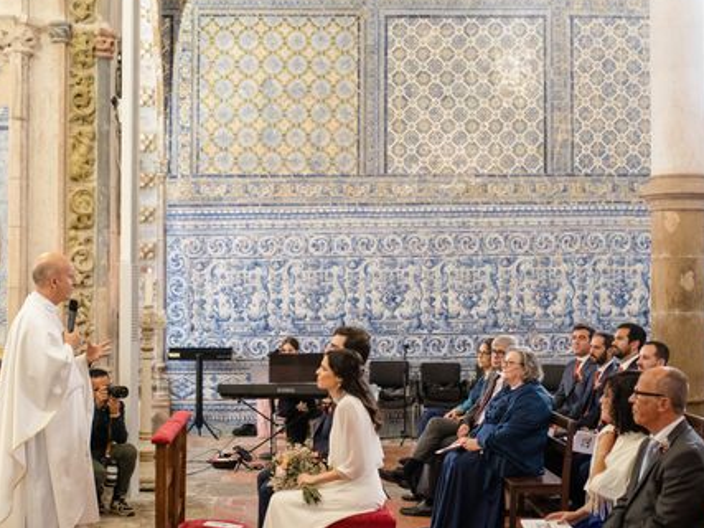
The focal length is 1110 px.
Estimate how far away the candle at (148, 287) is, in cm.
1068.0
